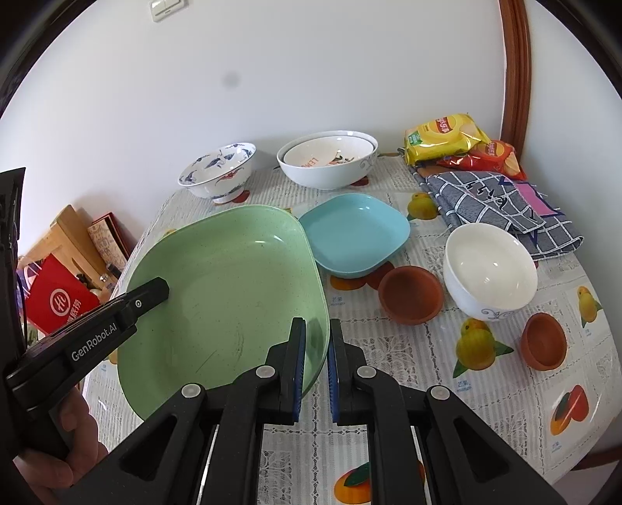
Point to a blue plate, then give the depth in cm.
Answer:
(354, 233), 33.8 cm

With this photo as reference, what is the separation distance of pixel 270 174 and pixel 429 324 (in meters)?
0.454

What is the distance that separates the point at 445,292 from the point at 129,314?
30.7 centimetres

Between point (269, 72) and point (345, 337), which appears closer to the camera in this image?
point (345, 337)

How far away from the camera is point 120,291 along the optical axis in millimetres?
350

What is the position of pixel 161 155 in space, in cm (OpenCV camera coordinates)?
(-41.5, -29.5, 49.8)

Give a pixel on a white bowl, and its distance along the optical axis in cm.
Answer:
(490, 268), 23.9 cm

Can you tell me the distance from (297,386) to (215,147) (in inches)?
23.48

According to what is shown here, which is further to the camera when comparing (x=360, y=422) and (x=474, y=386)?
(x=474, y=386)

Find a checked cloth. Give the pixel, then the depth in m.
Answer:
(502, 206), 0.293 m

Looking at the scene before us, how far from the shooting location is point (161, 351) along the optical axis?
0.136 m

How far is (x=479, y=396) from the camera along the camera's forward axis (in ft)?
0.559

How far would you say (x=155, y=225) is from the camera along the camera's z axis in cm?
47.2

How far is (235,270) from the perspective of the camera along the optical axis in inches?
6.42

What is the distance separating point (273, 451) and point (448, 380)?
0.182 m

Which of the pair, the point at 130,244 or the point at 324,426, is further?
the point at 130,244

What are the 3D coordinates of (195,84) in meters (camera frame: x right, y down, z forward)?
(-0.276, -0.416, 0.381)

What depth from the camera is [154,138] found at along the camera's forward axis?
0.460 metres

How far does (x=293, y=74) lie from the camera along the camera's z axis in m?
0.395

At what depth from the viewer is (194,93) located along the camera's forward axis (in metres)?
0.398
